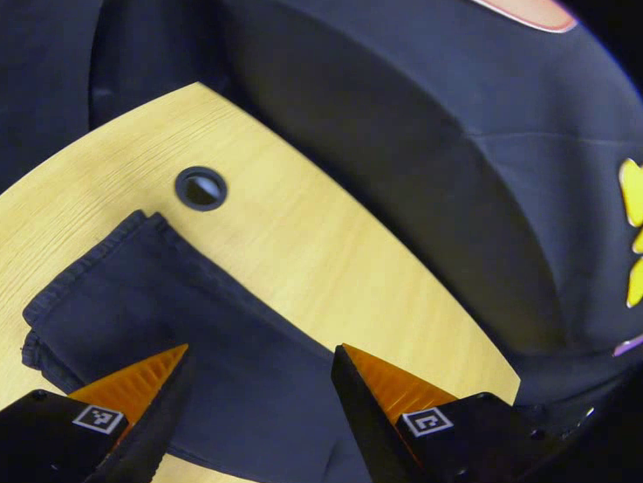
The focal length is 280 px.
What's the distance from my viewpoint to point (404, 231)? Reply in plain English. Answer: Around 40.9 cm.
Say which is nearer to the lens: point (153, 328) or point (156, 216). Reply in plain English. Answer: Point (153, 328) is nearer.
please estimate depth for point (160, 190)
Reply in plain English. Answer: Depth: 22.8 cm.
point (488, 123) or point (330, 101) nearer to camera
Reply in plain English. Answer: Point (488, 123), I think.
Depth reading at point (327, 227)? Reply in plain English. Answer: It's about 33.4 cm away.
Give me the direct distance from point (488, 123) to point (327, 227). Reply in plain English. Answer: approx 24.0 cm
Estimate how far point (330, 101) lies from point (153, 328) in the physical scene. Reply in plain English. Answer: approx 32.6 cm
